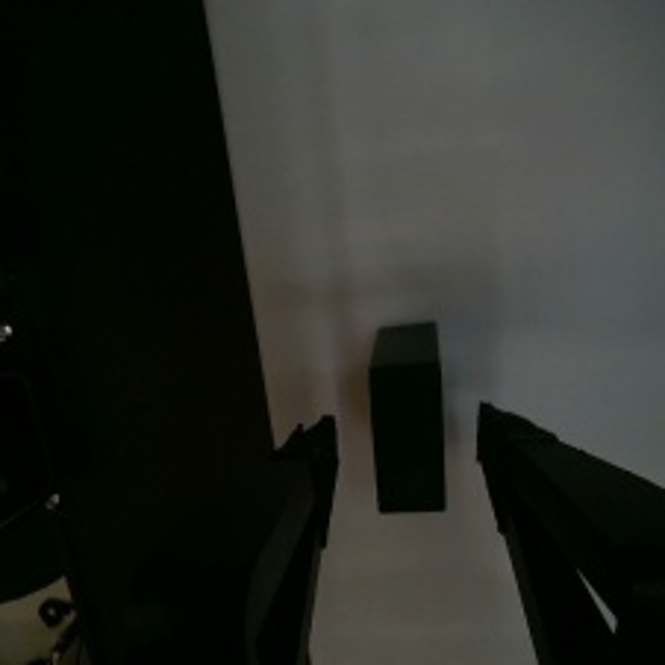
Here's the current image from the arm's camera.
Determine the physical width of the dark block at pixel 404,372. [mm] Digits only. 21
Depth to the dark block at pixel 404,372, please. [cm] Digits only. 13.2
